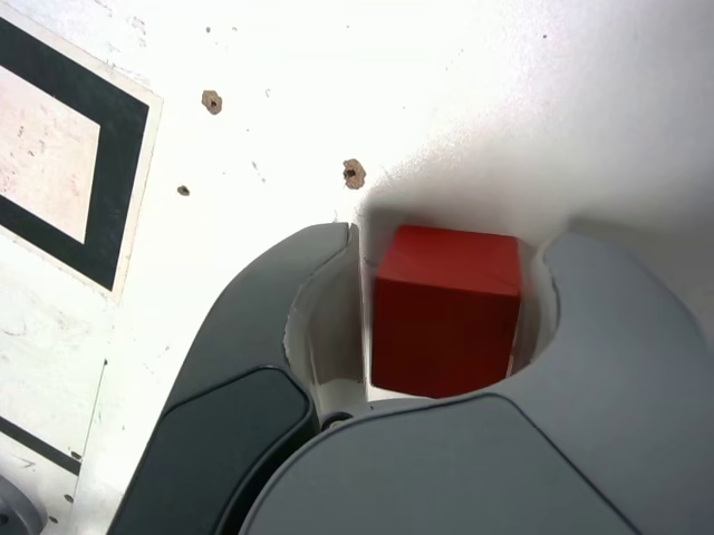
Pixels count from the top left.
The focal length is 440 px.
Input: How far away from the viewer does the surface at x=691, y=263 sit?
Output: 5.2 inches, roughly.
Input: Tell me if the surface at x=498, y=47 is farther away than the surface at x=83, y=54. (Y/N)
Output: N
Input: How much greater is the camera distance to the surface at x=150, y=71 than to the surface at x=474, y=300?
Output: 1.6 inches farther.
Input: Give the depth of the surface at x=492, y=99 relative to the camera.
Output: Estimated at 5.0 inches.
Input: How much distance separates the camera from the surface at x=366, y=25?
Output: Depth: 5.0 inches.
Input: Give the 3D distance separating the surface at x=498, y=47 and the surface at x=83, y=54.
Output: Somewhere around 5.7 inches.
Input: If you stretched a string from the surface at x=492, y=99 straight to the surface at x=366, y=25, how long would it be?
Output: 1.7 inches or so.
